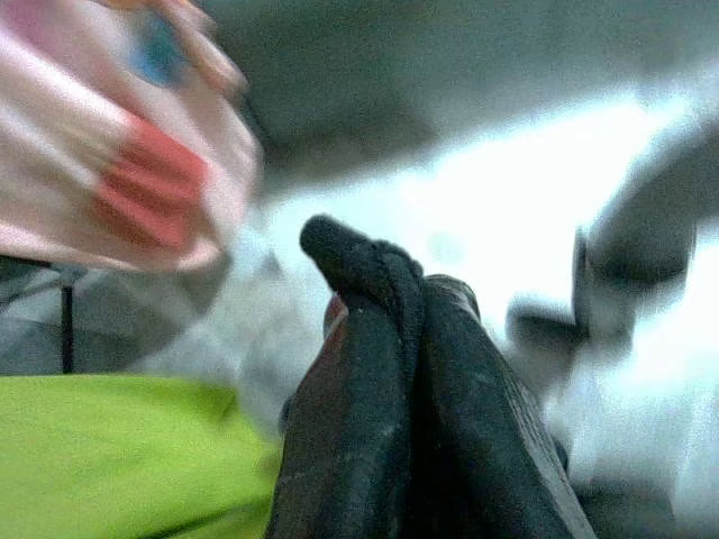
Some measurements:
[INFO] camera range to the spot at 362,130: 88 cm
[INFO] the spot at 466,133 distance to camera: 84 cm
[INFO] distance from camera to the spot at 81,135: 42 cm
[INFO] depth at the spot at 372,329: 7 cm
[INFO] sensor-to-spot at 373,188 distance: 83 cm
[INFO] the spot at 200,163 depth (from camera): 54 cm
